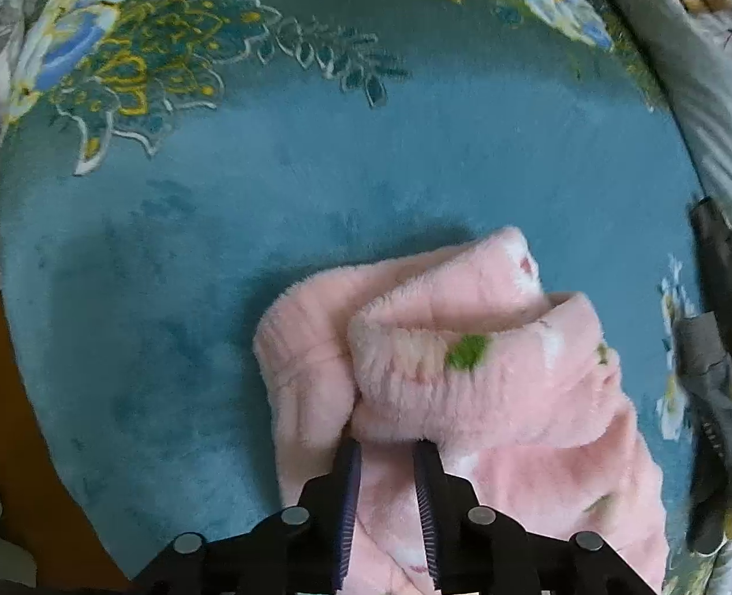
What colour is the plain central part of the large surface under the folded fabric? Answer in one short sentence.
It is teal blue.
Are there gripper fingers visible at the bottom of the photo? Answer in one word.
Yes
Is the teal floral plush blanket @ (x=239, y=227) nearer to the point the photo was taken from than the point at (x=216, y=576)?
no
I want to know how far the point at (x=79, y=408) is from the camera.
Seen from the camera, the point at (x=79, y=408) lies at a depth of 5.0 inches.
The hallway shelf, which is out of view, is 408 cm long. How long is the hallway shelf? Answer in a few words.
408 cm
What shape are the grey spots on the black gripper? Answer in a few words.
Round, like small discs.
